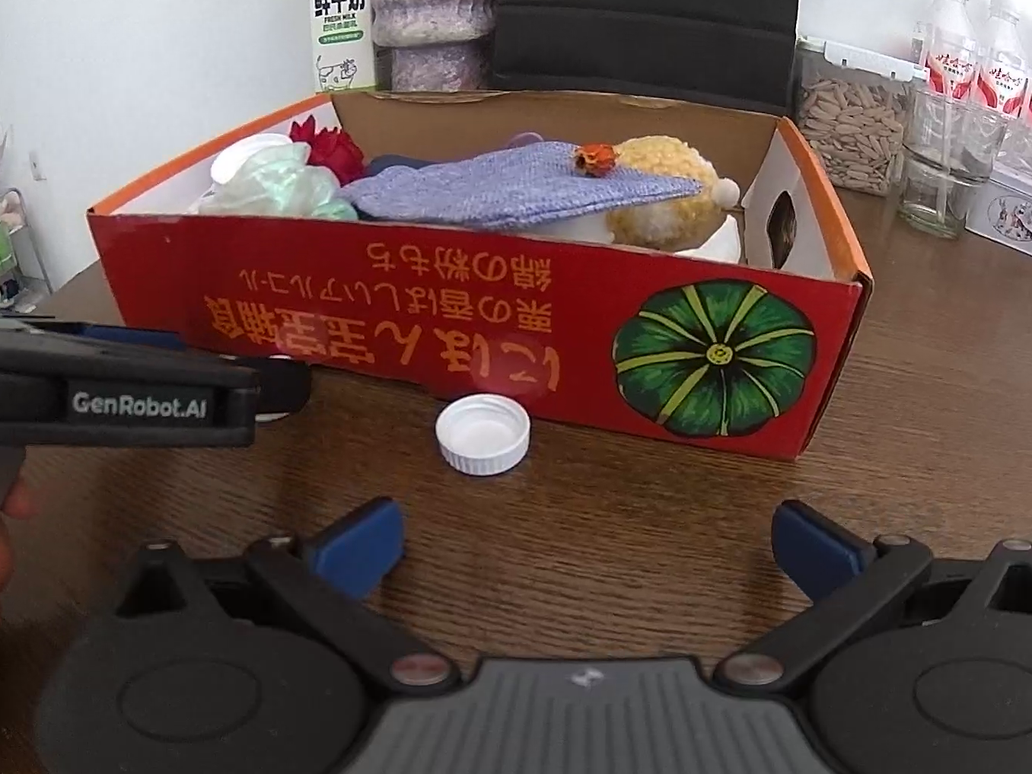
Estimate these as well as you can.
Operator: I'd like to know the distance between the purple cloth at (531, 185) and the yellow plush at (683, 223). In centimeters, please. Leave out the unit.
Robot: 8.9
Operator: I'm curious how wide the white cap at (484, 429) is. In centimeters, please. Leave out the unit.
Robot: 3.0
